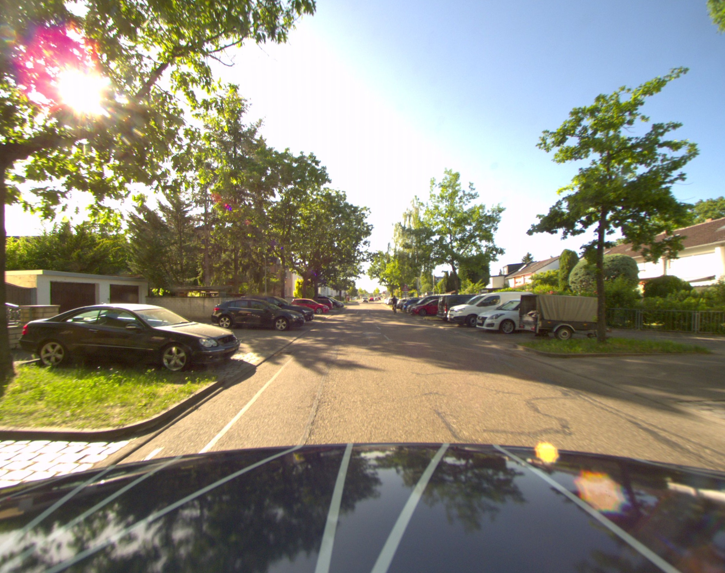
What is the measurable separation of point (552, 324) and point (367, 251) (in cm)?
2967

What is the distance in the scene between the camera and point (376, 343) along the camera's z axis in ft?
32.5

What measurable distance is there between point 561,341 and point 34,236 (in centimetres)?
7157

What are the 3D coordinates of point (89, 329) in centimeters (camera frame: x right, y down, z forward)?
(-590, 94, 585)

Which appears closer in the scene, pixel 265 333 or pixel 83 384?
pixel 83 384

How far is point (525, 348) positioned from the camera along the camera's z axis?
8.84 metres

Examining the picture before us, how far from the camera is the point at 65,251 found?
65.9ft

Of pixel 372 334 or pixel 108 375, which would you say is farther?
pixel 372 334

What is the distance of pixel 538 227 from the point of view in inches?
400

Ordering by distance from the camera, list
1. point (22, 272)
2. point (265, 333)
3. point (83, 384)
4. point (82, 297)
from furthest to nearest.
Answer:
point (22, 272) → point (82, 297) → point (265, 333) → point (83, 384)

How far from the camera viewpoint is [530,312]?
11.4 meters

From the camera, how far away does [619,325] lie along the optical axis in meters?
13.4

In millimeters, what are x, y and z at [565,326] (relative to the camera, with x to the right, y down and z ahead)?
(7042, 1399, 10123)

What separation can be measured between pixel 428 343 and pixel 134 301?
18440 mm

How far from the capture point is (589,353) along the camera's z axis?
7900 millimetres

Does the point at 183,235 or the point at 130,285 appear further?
the point at 183,235

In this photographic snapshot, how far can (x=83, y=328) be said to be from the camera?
19.4 feet

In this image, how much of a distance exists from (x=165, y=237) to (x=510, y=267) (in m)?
63.4

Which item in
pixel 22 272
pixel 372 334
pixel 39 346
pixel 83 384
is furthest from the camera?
pixel 22 272

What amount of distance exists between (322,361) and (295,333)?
6.28 m

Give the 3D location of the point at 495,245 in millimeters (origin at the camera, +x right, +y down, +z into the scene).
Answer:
(8806, -2675, 19499)

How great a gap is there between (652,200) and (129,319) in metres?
11.8

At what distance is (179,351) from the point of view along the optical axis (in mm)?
5659
